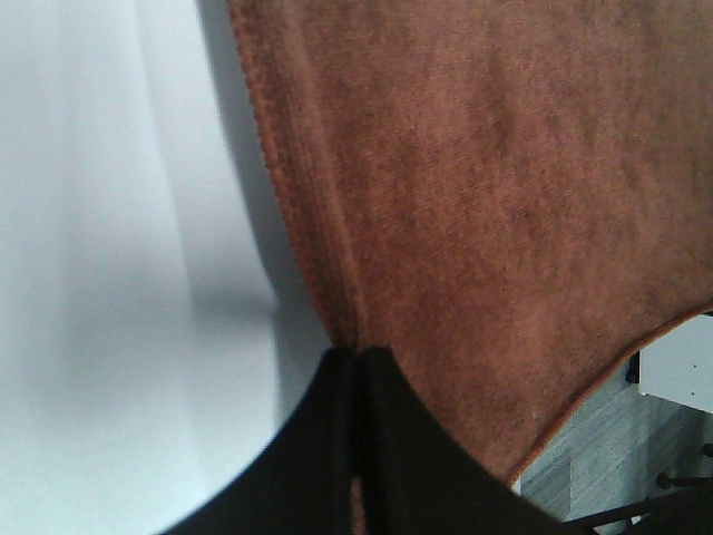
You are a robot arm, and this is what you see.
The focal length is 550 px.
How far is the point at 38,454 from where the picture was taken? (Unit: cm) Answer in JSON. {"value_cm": 11.4}
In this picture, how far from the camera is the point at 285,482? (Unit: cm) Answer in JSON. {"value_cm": 7.0}
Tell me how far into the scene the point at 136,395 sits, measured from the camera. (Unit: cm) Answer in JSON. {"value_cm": 12.5}
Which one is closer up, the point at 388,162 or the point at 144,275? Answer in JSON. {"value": "point at 144,275"}
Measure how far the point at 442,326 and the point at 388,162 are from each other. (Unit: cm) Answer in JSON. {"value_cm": 5.4}
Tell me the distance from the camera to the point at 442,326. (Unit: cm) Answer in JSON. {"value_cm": 17.1}
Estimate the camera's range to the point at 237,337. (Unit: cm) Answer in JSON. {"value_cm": 13.9}
